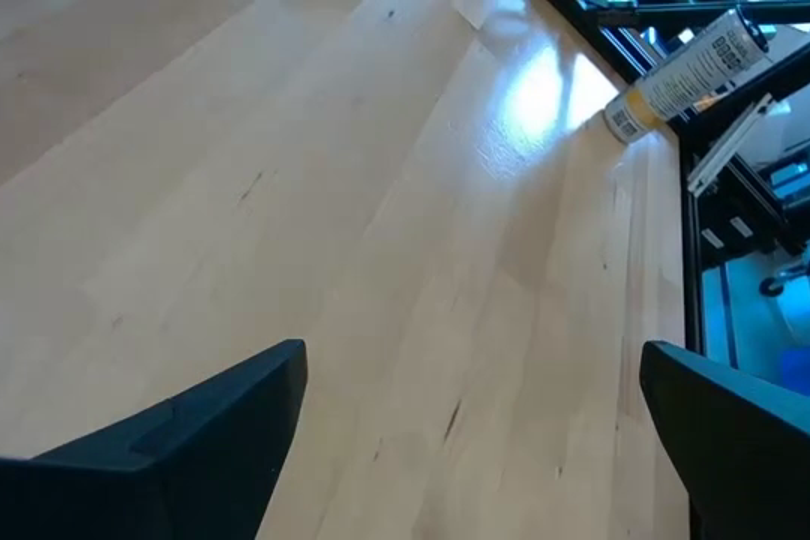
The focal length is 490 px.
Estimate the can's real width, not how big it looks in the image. 5.5cm
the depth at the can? 46.0cm
